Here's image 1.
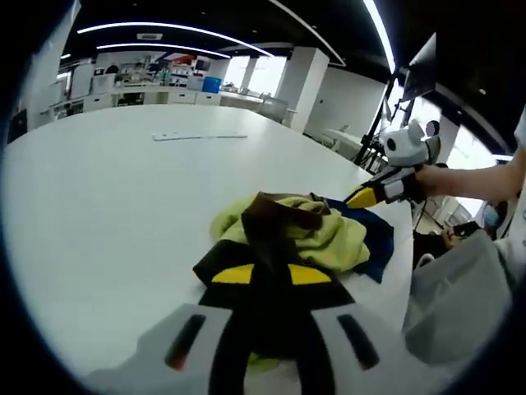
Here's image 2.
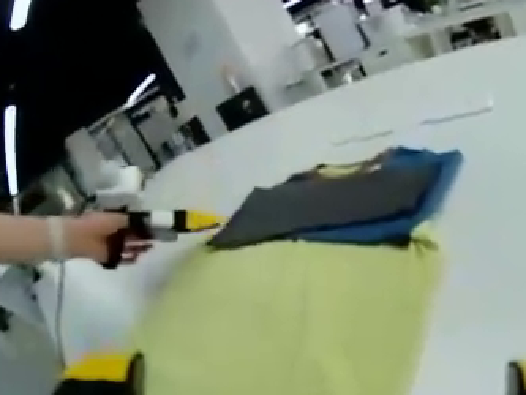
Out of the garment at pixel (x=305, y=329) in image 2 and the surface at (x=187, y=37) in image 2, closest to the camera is the garment at pixel (x=305, y=329) in image 2.
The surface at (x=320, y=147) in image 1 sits 787 mm from the camera.
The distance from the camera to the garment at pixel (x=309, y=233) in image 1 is 173 mm.
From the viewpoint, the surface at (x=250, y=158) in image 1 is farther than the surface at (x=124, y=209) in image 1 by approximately 243 mm.
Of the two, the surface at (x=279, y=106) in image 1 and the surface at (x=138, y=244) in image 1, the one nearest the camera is the surface at (x=138, y=244) in image 1.
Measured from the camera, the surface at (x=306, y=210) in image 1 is 165 mm away.
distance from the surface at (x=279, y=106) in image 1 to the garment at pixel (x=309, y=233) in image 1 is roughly 2883 mm
